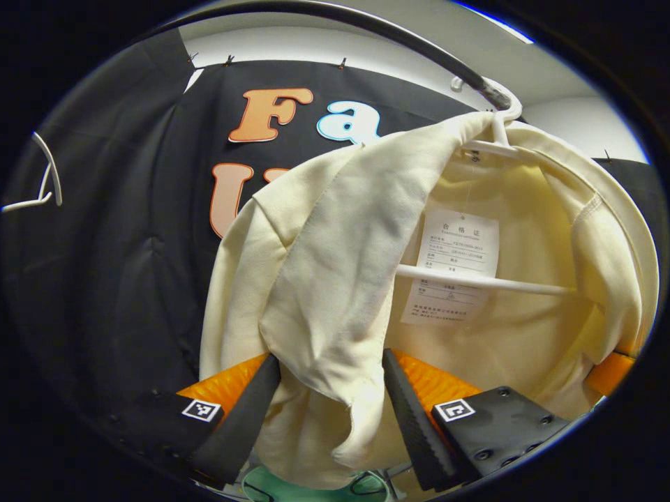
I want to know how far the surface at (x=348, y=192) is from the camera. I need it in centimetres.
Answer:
10.6 cm
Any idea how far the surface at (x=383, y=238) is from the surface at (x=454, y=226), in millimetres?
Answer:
57 mm
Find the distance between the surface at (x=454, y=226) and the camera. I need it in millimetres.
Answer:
117 mm
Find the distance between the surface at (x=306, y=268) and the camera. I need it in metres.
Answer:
0.114 m
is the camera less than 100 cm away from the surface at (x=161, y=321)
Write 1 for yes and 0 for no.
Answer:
1
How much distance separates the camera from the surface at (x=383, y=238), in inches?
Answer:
3.6 in
